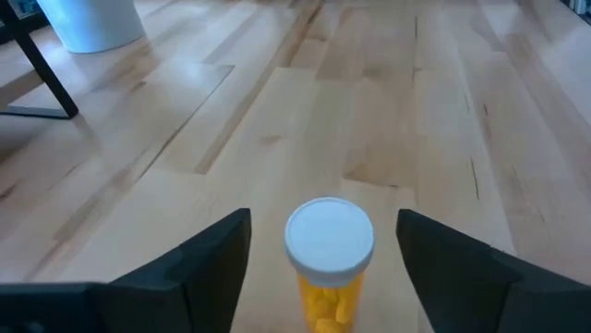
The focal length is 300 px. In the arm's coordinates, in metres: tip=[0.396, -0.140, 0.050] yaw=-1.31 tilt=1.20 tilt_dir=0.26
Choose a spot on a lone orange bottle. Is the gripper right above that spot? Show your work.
Lone orange bottle: pixel (329, 262)
Spot straight below the gripper: (319, 283)
Gap right in the picture ≈ -0.002 m
Gap up in the picture ≈ -0.025 m (measured in the arm's xy plane; from this camera angle, the point appears above the landing spot)
Picture right, in the arm's axes = (cos(yaw), sin(yaw)) = (cos(-1.31), sin(-1.31)) = (0.258, -0.966)
Picture up, in the arm's axes = (-sin(yaw), cos(yaw)) = (0.966, 0.258)
Move = gap right · picture right + gap up · picture up = -0.002 · (0.258, -0.966) + (-0.025) · (0.966, 0.258) = (-0.025, -0.005) m
Target = tip + move = (0.396, -0.140) + (-0.025, -0.005) = (0.371, -0.145) m
Length of the move = √((-0.025)² + (-0.005)²) = 0.025 m
Lined up (within 0.02 m)? 0.025 ≥ 0.02, so no
